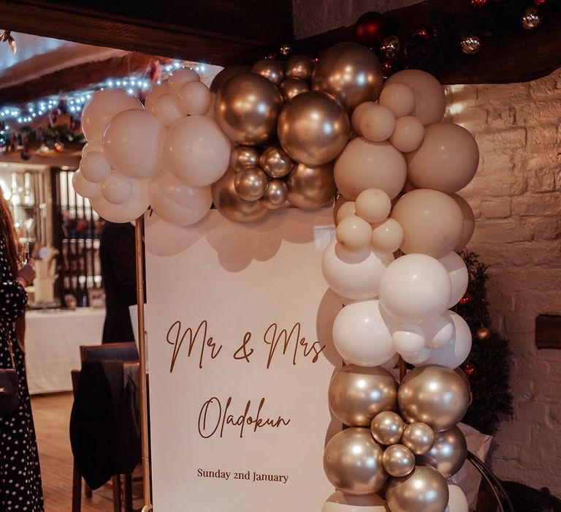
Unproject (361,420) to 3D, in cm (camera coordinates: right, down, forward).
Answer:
(20, 41, 178)

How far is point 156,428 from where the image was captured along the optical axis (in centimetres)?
215

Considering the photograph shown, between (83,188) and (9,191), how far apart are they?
246 inches

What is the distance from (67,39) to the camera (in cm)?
203

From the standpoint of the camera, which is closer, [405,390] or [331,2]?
[405,390]

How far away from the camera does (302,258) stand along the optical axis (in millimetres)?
2012

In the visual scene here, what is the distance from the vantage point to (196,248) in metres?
2.10

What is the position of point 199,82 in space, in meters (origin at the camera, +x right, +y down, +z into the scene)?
(-0.22, -0.47, 1.94)

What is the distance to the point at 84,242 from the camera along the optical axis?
804 cm

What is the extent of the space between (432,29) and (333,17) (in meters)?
0.56

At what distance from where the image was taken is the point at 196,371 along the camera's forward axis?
2102 millimetres

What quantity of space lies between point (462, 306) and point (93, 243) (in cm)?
607

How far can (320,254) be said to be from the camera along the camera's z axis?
2.00 metres

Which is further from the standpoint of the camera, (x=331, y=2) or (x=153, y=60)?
(x=153, y=60)

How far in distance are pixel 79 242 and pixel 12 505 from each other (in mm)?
5591

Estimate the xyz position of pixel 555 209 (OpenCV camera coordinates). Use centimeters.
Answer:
(102, -17, 265)

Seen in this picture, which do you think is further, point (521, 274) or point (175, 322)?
point (521, 274)

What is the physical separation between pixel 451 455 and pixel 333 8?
1.43 metres

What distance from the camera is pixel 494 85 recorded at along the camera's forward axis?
2.81m

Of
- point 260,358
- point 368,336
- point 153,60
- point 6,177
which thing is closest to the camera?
point 368,336

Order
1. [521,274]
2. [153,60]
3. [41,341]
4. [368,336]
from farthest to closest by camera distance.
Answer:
[41,341] → [153,60] → [521,274] → [368,336]

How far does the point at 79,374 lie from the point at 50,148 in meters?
4.07

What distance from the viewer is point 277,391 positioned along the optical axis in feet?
6.65
